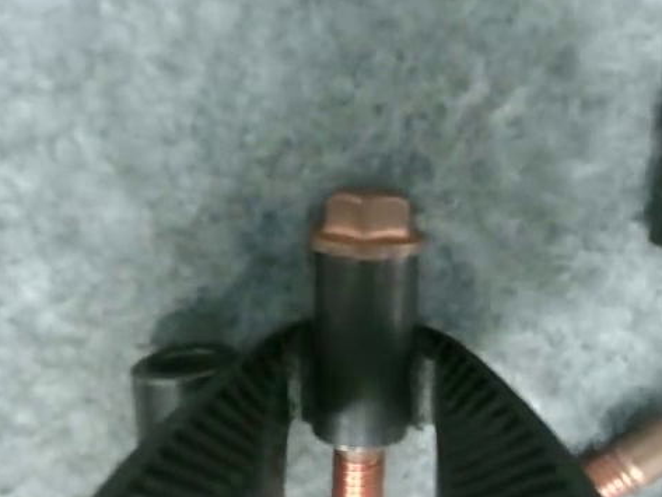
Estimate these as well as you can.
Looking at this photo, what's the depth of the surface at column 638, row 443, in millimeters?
Approximately 119 millimeters.
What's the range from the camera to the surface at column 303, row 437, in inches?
Its depth is about 5.0 inches.
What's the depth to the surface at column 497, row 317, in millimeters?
Close to 117 millimeters.
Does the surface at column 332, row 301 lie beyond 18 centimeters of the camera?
No.
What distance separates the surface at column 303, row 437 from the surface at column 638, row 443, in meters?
Roughly 0.065 meters.
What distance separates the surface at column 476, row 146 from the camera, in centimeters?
10.9 centimeters, roughly.
